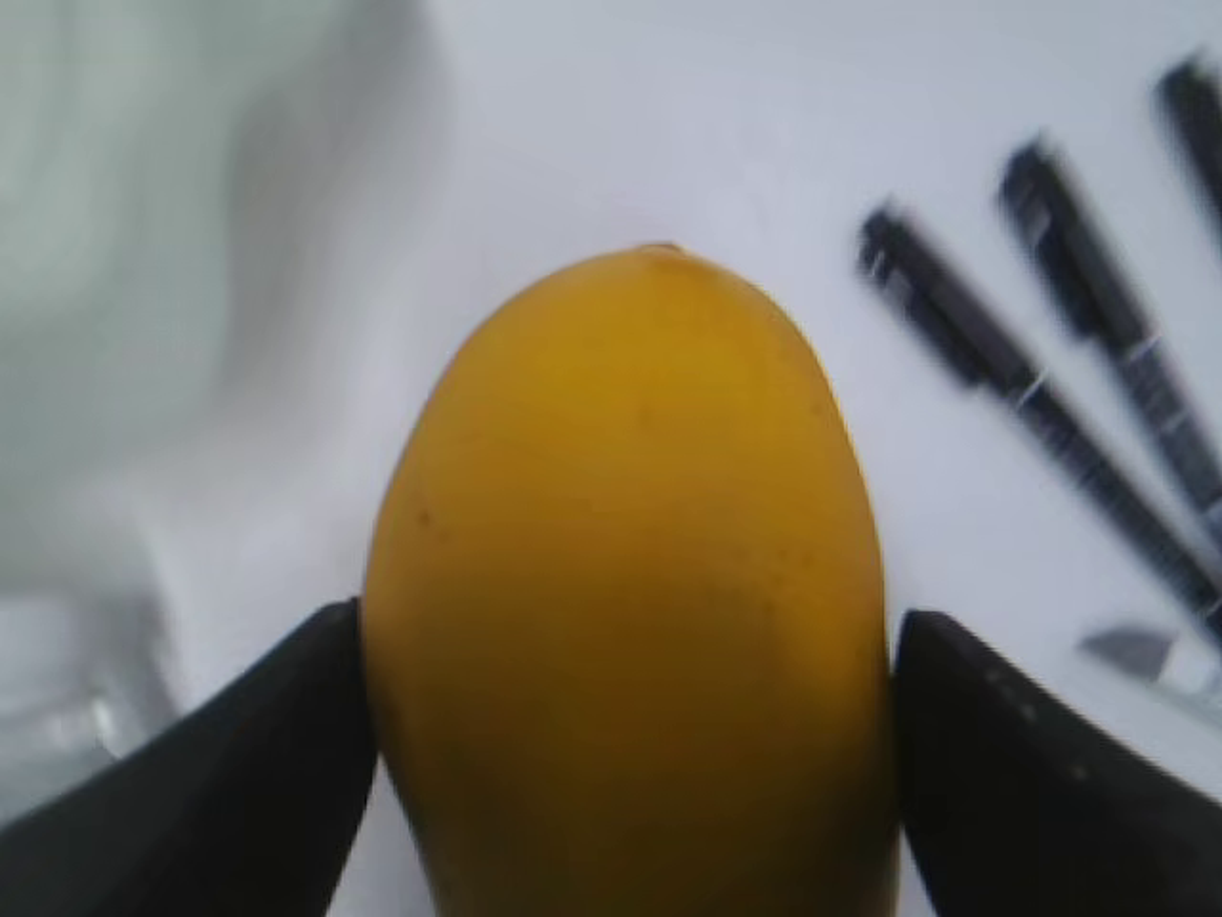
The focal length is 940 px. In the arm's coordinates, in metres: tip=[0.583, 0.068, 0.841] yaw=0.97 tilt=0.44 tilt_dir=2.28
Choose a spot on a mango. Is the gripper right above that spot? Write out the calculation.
Mango: pixel (631, 575)
Where the gripper would land: (632, 701)
Gap right in the image ≈ -0.004 m
Gap up in the image ≈ 0.019 m
Image right, in the arm's axes = (cos(yaw), sin(yaw)) = (cos(0.97), sin(0.97)) = (0.565, 0.825)
Image up, in the arm's axes = (-sin(yaw), cos(yaw)) = (-0.825, 0.565)
Move = gap right × image right + gap up × image up = -0.004 × (0.565, 0.825) + 0.019 × (-0.825, 0.565) = (-0.018, 0.007) m
New position = tip + move = (0.583, 0.068) + (-0.018, 0.007) = (0.565, 0.075) m
Distance to move = √((-0.018)² + 0.007²) = 0.019 m
Lined up (within 0.02 m)? 0.019 < 0.02, so yes
